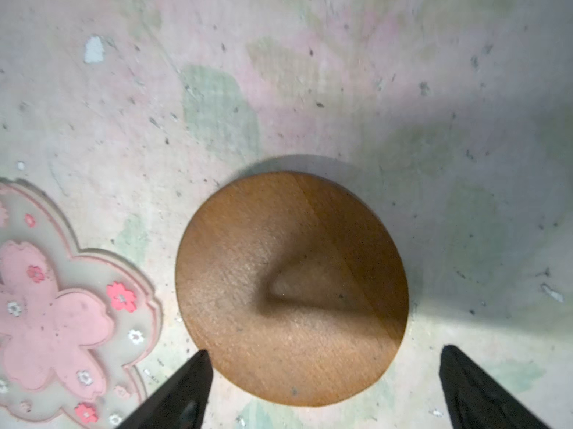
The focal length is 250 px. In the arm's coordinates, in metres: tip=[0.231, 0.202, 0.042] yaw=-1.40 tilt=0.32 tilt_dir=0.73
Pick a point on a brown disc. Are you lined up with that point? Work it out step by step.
Brown disc: at (291, 275)
Spot straight below the gripper: (327, 327)
Gap right in the image ≈ -0.015 m
Gap up in the image ≈ 0.023 m
Image right, in the arm's axes = (cos(yaw), sin(yaw)) = (cos(-1.40), sin(-1.40)) = (0.170, -0.985)
Image up, in the arm's axes = (-sin(yaw), cos(yaw)) = (0.985, 0.170)
Move = gap right × image right + gap up × image up = -0.015 × (0.170, -0.985) + 0.023 × (0.985, 0.170) = (0.020, 0.019) m
New position = tip + move = (0.231, 0.202) + (0.020, 0.019) = (0.251, 0.221) m
Distance to move = √(0.020² + 0.019²) = 0.028 m
Lined up (within 0.02 m)? 0.028 ≥ 0.02, so no
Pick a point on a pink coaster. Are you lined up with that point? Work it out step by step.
Pink coaster: at (63, 310)
Spot straight below the gripper: (327, 327)
Gap right in the image ≈ -0.156 m
Gap up in the image ≈ -0.011 m, after correcting for the viewing angle (in raw pixels, the point is above the landing spot)
Image right, in the arm's axes = (cos(yaw), sin(yaw)) = (cos(-1.40), sin(-1.40)) = (0.170, -0.985)
Image up, in the arm's axes = (-sin(yaw), cos(yaw)) = (0.985, 0.170)
Move = gap right × image right + gap up × image up = -0.156 × (0.170, -0.985) + (-0.011) × (0.985, 0.170) = (-0.037, 0.152) m
New position = tip + move = (0.231, 0.202) + (-0.037, 0.152) = (0.194, 0.354) m
Distance to move = √((-0.037)² + 0.152²) = 0.156 m
Lined up (within 0.02 m)? 0.156 ≥ 0.02, so no
